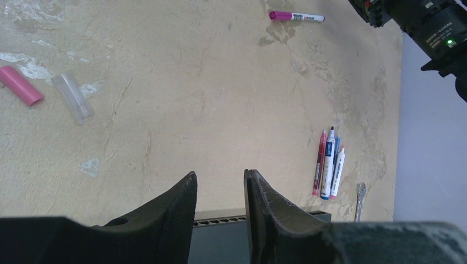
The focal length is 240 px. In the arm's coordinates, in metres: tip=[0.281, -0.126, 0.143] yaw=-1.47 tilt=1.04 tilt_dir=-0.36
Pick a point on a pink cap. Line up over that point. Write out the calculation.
Pink cap: pixel (12, 78)
Where the gripper would land: (153, 160)
Gap right in the image ≈ -0.112 m
Gap up in the image ≈ 0.067 m
Image right, in the arm's axes = (cos(yaw), sin(yaw)) = (cos(-1.47), sin(-1.47)) = (0.101, -0.995)
Image up, in the arm's axes = (-sin(yaw), cos(yaw)) = (0.995, 0.101)
Move = gap right × image right + gap up × image up = -0.112 × (0.101, -0.995) + 0.067 × (0.995, 0.101) = (0.055, 0.118) m
Goal = tip + move = (0.281, -0.126) + (0.055, 0.118) = (0.336, -0.008) m
Length of the move = √(0.055² + 0.118²) = 0.130 m
Lined up before the move (within 0.02 m)? 0.130 ≥ 0.02, so no
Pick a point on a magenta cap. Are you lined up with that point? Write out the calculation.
Magenta cap: pixel (276, 15)
Where the gripper would land: (153, 160)
Gap right in the image ≈ 0.171 m
Gap up in the image ≈ 0.211 m
Image right, in the arm's axes = (cos(yaw), sin(yaw)) = (cos(-1.47), sin(-1.47)) = (0.101, -0.995)
Image up, in the arm's axes = (-sin(yaw), cos(yaw)) = (0.995, 0.101)
Move = gap right × image right + gap up × image up = 0.171 × (0.101, -0.995) + 0.211 × (0.995, 0.101) = (0.227, -0.149) m
Goal = tip + move = (0.281, -0.126) + (0.227, -0.149) = (0.508, -0.275) m
Length of the move = √(0.227² + (-0.149)²) = 0.272 m
Lined up (within 0.02 m)? 0.272 ≥ 0.02, so no
